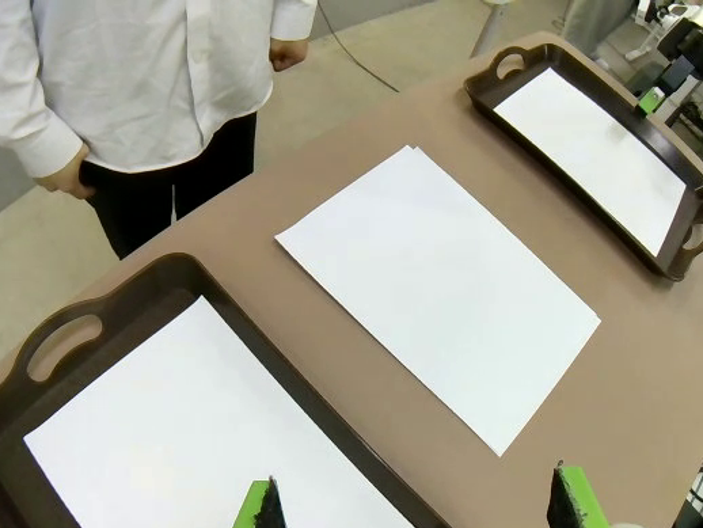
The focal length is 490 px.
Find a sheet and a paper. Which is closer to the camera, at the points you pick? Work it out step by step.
Sheet: pixel (555, 116), depth: about 65.2 cm
Paper: pixel (413, 257), depth: about 49.7 cm
Comparison: 49.7 < 65.2
Answer: paper
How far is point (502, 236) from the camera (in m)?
0.538
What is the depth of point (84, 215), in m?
1.346
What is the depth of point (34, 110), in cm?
39.8
